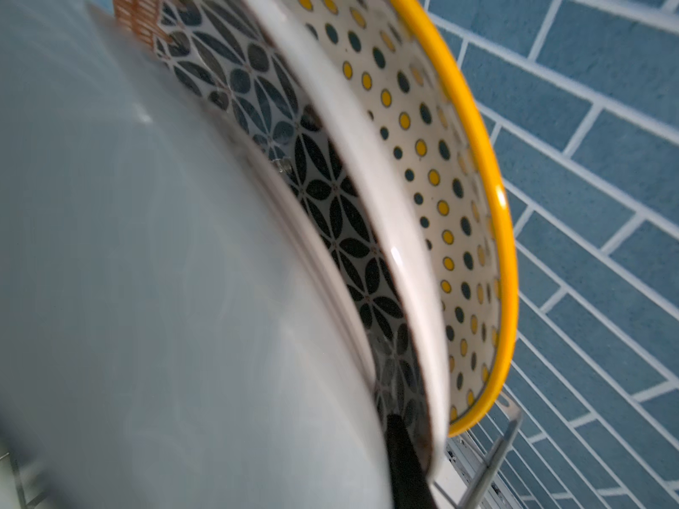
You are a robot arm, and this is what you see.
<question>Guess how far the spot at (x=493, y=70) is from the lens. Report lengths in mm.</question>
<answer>roughly 244 mm</answer>
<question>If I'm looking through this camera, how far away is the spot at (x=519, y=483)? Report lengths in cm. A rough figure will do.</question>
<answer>roughly 38 cm</answer>
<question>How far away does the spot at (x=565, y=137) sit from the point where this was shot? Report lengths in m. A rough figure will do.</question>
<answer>roughly 0.21 m</answer>
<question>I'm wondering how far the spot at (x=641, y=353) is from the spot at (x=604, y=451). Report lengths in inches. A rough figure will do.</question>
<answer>roughly 5 in</answer>
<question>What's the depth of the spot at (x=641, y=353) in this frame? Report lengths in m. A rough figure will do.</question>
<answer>roughly 0.20 m</answer>
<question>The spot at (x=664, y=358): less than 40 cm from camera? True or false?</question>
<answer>true</answer>
